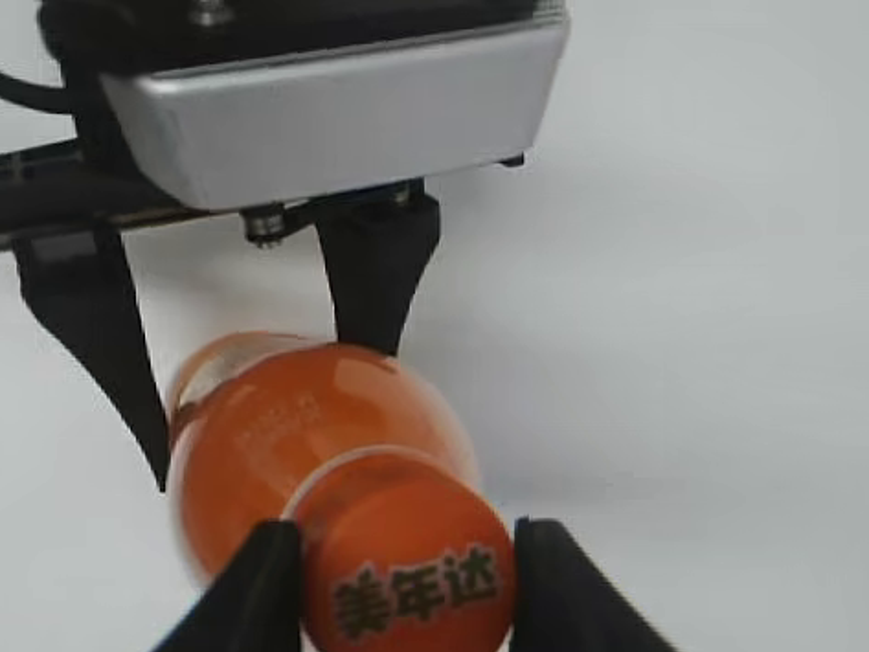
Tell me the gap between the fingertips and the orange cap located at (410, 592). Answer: 0.8 centimeters
